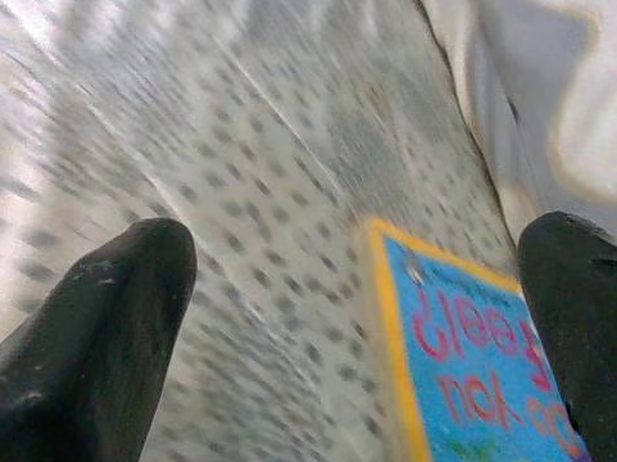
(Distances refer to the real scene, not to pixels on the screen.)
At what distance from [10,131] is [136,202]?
0.152 feet

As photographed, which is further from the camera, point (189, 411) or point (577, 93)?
point (577, 93)

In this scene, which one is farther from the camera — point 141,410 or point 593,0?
point 593,0

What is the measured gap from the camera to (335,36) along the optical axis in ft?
1.160

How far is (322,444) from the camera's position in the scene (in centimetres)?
17.5

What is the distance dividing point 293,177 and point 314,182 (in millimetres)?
12

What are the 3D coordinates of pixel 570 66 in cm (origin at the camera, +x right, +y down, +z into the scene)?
(18.1, -11.4, 35.1)

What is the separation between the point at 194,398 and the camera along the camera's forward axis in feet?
0.525

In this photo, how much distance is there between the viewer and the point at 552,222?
0.312 ft

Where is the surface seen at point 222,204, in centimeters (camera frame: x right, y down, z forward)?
(-3.4, -1.1, 21.0)

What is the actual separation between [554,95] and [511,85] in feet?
0.158

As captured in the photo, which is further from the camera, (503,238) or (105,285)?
(503,238)

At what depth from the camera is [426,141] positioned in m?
0.342

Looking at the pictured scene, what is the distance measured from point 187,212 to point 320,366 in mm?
75

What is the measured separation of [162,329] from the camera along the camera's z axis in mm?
90

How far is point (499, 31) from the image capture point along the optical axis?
16.55 inches

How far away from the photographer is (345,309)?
0.704 ft
